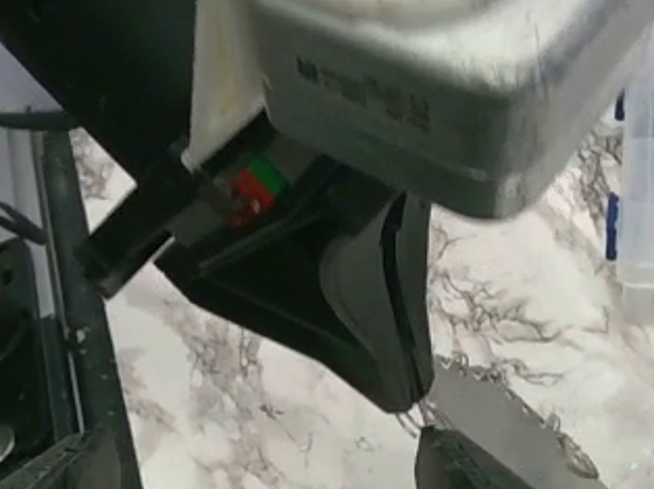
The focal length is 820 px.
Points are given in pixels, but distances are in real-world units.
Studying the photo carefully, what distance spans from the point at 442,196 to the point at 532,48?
2.3 centimetres

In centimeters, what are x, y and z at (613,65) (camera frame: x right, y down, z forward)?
(3.6, -2.2, 10.8)

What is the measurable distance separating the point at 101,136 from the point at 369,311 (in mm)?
75

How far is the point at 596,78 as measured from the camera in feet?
0.339

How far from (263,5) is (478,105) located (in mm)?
29

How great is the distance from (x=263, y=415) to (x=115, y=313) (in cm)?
14.1

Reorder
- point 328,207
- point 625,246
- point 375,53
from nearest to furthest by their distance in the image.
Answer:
point 375,53 < point 328,207 < point 625,246

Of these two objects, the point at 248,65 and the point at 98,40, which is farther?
the point at 98,40

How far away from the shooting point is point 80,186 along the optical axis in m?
0.633

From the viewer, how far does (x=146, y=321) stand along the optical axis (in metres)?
0.501

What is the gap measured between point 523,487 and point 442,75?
0.054 metres

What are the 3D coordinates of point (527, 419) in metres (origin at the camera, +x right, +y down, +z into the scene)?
(0.096, 0.084, 0.388)

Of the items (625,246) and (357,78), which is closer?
(357,78)

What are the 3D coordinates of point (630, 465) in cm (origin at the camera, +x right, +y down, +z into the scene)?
(13.5, 9.8, 35.9)

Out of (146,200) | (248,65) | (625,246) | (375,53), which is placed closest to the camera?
(375,53)

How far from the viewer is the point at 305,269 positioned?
20.4cm

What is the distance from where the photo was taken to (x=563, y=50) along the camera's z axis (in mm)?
91

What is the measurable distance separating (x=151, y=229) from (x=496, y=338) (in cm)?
28.0

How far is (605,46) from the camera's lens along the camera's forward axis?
0.329 feet

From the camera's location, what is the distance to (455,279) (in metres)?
0.466

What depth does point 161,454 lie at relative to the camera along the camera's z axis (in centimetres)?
42.3

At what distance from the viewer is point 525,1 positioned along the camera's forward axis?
0.303ft

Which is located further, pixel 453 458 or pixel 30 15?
pixel 30 15
